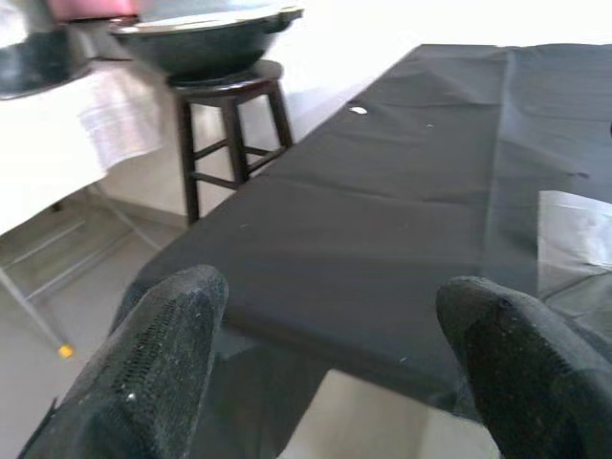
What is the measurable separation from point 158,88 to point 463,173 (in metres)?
0.78

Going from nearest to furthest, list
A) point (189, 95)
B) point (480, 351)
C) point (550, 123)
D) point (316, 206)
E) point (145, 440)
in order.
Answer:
point (145, 440) < point (480, 351) < point (316, 206) < point (550, 123) < point (189, 95)

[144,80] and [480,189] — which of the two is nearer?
[480,189]

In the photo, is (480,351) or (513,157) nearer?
(480,351)

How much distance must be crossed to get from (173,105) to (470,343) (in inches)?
36.45

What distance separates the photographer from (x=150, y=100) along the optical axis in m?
0.88

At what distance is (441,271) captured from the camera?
23.1cm

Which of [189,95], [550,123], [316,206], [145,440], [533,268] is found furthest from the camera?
[189,95]

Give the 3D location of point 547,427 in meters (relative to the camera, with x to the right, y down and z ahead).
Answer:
(0.039, 0.032, 0.062)

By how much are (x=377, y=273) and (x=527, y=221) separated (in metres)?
0.12

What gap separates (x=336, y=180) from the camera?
348 mm

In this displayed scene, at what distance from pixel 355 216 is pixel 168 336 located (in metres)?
0.23

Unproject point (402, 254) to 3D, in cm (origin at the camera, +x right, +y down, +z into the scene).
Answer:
(6.1, 1.4, 24.8)

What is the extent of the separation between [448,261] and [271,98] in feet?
2.32

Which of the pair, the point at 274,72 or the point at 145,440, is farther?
the point at 274,72

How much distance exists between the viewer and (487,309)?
79 mm

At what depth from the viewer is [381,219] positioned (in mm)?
286

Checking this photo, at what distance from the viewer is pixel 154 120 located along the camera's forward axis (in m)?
0.90

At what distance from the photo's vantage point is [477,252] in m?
0.24

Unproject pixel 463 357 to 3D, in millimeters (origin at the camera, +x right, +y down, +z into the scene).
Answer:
(35, 28, 85)

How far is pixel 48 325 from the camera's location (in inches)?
41.53

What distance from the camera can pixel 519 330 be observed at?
70 mm

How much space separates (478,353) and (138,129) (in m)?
0.93
